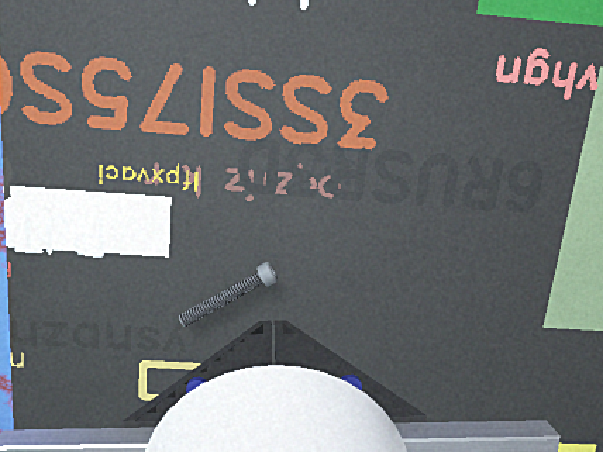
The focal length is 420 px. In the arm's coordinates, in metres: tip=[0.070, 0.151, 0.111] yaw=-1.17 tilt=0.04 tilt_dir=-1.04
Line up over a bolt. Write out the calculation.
Bolt: pixel (230, 294)
Where the gripper would land: (270, 306)
Error right in the image ≈ -0.017 m
Error up in the image ≈ 0.009 m
Image right, in the arm's axes = (cos(yaw), sin(yaw)) = (cos(-1.17), sin(-1.17)) = (0.390, -0.921)
Image up, in the arm's axes = (-sin(yaw), cos(yaw)) = (0.921, 0.390)
Move = error right * image right + error up * image up = -0.017 * (0.390, -0.921) + 0.009 * (0.921, 0.390) = (0.002, 0.019) m
New position = tip + move = (0.070, 0.151) + (0.002, 0.019) = (0.072, 0.170) m
Distance to move = sqrt(0.002^2 + 0.019^2) = 0.019 m
Lined up already (within 0.02 m)? 0.019 < 0.02, so yes
